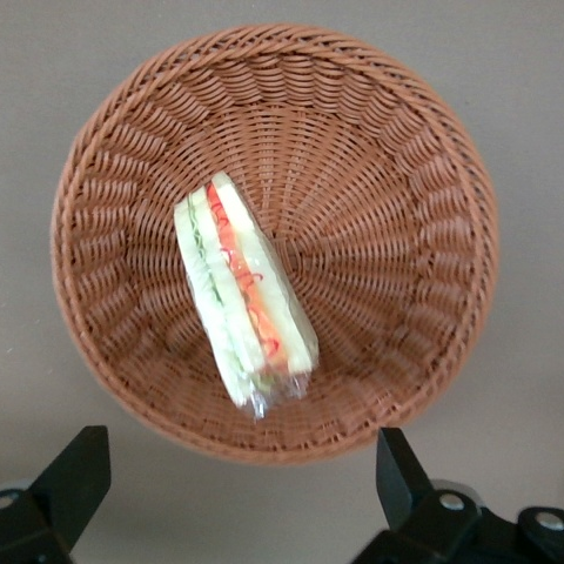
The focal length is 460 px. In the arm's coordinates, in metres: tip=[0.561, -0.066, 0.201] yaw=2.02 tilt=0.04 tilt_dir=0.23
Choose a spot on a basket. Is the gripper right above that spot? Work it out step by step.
Basket: pixel (395, 176)
Where the gripper would land: (258, 354)
Gap right in the image: about 0.096 m
Gap up in the image: about 0.095 m
Image right, in the arm's axes = (cos(yaw), sin(yaw)) = (cos(2.02), sin(2.02)) = (-0.434, 0.901)
Image up, in the arm's axes = (-sin(yaw), cos(yaw)) = (-0.901, -0.434)
Move = gap right * image right + gap up * image up = 0.096 * (-0.434, 0.901) + 0.095 * (-0.901, -0.434) = (-0.127, 0.045) m
Goal = tip + move = (0.561, -0.066) + (-0.127, 0.045) = (0.434, -0.021) m
Distance to move = sqrt((-0.127)^2 + 0.045^2) = 0.135 m
Lined up (within 0.02 m)? 0.135 >= 0.02, so no
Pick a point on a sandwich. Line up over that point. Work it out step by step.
Sandwich: pixel (243, 294)
Where the gripper would land: (258, 354)
Gap right in the image: about -0.009 m
Gap up in the image: about 0.028 m
Image right, in the arm's axes = (cos(yaw), sin(yaw)) = (cos(2.02), sin(2.02)) = (-0.434, 0.901)
Image up, in the arm's axes = (-sin(yaw), cos(yaw)) = (-0.901, -0.434)
Move = gap right * image right + gap up * image up = -0.009 * (-0.434, 0.901) + 0.028 * (-0.901, -0.434) = (-0.021, -0.020) m
Goal = tip + move = (0.561, -0.066) + (-0.021, -0.020) = (0.540, -0.086) m
Distance to move = sqrt((-0.021)^2 + (-0.020)^2) = 0.029 m
Lined up to begin with (within 0.02 m)? 0.029 >= 0.02, so no
